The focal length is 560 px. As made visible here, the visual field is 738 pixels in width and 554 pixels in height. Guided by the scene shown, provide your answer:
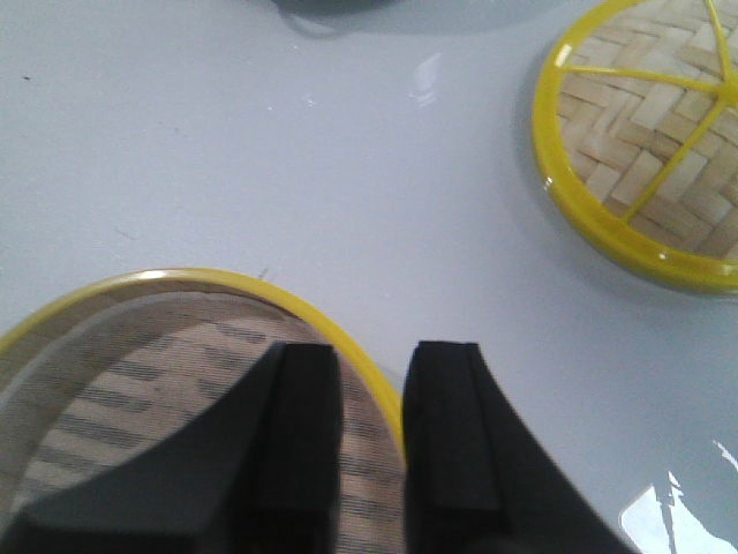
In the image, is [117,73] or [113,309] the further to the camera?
[117,73]

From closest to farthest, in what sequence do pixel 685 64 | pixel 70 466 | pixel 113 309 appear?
pixel 70 466, pixel 113 309, pixel 685 64

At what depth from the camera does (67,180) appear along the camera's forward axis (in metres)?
0.424

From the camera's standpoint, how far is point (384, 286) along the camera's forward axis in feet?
1.214

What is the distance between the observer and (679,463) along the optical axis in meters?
0.318

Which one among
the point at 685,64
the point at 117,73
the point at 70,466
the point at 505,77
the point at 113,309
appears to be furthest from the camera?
the point at 117,73

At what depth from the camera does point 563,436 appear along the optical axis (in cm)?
32.8

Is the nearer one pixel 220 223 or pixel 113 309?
pixel 113 309

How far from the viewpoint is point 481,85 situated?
41.4 cm

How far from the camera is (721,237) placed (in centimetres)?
33.1

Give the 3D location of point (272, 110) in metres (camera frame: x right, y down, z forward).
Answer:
(-0.073, -0.106, 0.427)

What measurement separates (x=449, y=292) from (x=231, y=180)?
17.6 cm

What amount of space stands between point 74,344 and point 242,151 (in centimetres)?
17.3

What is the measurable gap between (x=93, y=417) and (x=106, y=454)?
0.023 m

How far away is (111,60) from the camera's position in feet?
1.505

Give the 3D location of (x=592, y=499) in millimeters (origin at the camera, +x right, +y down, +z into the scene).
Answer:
(123, 137, 317)

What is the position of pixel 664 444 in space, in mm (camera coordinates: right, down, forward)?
(166, 109, 322)

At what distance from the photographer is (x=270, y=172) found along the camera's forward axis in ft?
1.342

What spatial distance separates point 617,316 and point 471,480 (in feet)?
1.004

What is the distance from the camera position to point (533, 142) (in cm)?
37.8

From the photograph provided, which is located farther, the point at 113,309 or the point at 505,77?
the point at 505,77

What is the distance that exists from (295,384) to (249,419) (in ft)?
0.053

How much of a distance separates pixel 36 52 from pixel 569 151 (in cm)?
42.8
